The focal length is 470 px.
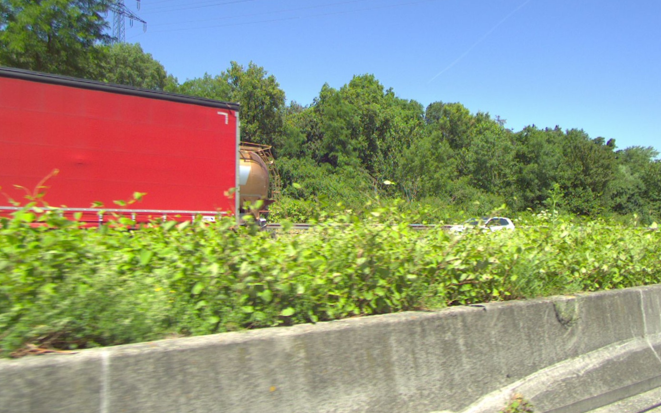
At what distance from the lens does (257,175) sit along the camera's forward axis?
12.2m

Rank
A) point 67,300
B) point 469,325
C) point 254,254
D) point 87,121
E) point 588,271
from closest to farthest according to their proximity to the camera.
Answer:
point 67,300 < point 254,254 < point 469,325 < point 588,271 < point 87,121

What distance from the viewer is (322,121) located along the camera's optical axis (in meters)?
61.7

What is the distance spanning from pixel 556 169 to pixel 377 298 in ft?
179

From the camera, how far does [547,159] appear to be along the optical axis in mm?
49469

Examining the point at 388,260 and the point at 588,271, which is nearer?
the point at 388,260

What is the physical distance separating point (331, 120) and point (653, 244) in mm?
53441

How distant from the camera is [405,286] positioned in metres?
3.50

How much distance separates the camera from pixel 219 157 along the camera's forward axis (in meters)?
11.5

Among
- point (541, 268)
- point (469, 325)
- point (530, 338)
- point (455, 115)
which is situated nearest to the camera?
point (469, 325)

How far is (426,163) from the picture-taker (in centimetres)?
4689

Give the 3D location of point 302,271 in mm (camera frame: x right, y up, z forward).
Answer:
(-179, -393, 2950)

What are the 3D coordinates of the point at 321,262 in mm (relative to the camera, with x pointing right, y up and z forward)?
(-64, -361, 3147)

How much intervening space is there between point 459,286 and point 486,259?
0.57 m

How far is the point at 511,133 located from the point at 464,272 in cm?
5581

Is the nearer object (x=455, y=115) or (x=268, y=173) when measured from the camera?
(x=268, y=173)

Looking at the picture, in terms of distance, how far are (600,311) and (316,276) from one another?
9.91 feet

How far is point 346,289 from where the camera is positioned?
121 inches

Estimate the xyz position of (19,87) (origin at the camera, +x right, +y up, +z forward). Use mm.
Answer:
(-6269, 2312, 8896)

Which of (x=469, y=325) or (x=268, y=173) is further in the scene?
(x=268, y=173)

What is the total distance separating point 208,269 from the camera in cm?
276

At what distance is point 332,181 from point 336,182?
261 mm

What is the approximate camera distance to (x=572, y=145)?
53493 mm
